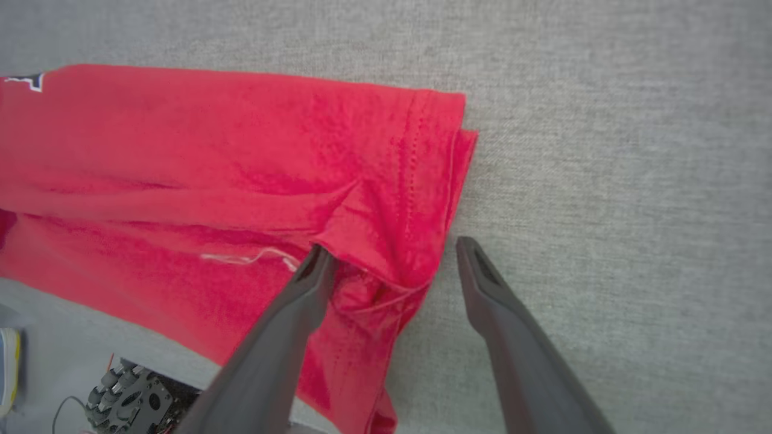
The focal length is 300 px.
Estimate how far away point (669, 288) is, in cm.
9.2
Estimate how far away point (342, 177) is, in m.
0.112
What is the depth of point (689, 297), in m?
0.091
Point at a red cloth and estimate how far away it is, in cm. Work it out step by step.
Position in the image: (183, 172)
Edge pixels: (211, 359), (242, 73)
Apparent size = √((242 - 211)² + (359 - 73)²) = 288 px
Physical size ≈ 13.3 cm
Depth = focal length · physical size / apparent size = 300 · 13.3 / 288 = 13.9 cm
